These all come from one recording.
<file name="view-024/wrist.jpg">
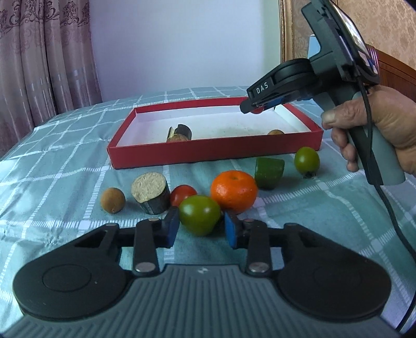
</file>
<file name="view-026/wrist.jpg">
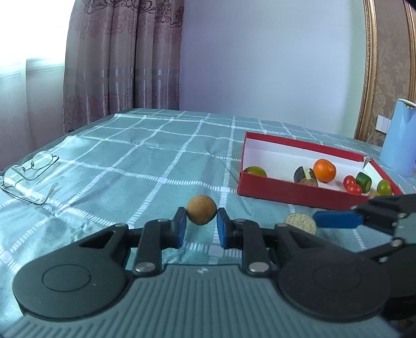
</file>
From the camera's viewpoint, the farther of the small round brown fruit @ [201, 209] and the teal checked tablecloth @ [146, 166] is the teal checked tablecloth.
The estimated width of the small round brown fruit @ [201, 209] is 24 mm.
